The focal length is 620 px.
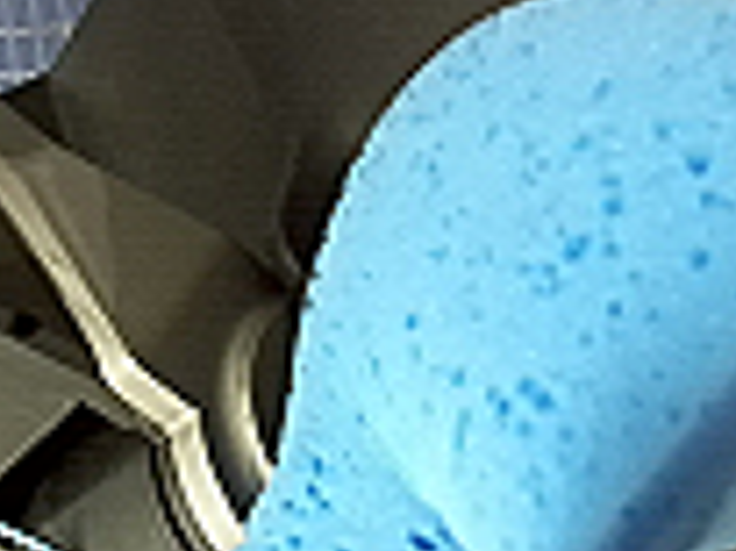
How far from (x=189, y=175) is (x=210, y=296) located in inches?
6.05

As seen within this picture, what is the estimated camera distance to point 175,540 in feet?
0.650

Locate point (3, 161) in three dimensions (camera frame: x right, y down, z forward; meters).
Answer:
(-0.120, -0.037, 0.220)

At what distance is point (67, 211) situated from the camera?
21.9 centimetres

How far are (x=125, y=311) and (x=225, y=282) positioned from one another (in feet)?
0.120

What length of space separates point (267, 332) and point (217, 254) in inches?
1.45

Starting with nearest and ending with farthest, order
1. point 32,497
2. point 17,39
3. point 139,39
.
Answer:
point 32,497 → point 139,39 → point 17,39

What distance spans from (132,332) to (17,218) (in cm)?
5.8

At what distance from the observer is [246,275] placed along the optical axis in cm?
23.4

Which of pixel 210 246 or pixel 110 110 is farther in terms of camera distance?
pixel 110 110

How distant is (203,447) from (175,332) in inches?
1.50

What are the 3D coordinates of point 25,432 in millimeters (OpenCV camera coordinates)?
(-117, 54, 223)

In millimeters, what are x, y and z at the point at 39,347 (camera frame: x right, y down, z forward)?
(-97, 22, 194)

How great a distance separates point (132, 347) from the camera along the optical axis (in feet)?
0.640

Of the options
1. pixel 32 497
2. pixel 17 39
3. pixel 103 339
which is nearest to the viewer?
pixel 103 339

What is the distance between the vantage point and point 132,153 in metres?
0.393

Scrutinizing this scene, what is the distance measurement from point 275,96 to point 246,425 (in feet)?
0.503

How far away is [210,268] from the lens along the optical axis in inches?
8.97

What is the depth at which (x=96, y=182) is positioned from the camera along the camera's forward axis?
0.232 m

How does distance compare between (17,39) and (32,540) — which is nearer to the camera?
(32,540)

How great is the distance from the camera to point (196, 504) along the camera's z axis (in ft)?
0.625

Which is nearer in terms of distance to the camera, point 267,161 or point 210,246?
point 210,246

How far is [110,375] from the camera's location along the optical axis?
19.5 cm
